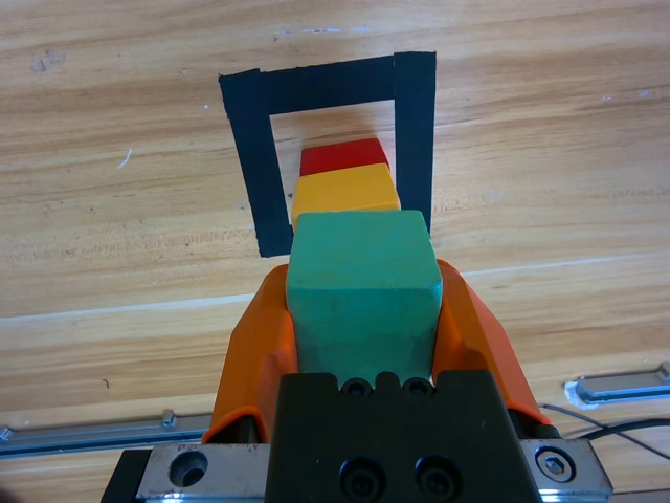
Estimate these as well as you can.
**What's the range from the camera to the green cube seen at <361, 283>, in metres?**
Estimated at 0.108 metres.

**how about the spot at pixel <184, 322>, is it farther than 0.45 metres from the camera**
no

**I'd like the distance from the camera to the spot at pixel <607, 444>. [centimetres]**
It's about 37.3 centimetres away.

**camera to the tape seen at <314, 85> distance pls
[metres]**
It's roughly 0.197 metres from the lens.

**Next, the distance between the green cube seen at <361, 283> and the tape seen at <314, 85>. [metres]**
Straight line: 0.127 metres.

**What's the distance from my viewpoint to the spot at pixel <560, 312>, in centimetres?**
Approximately 28.2 centimetres.

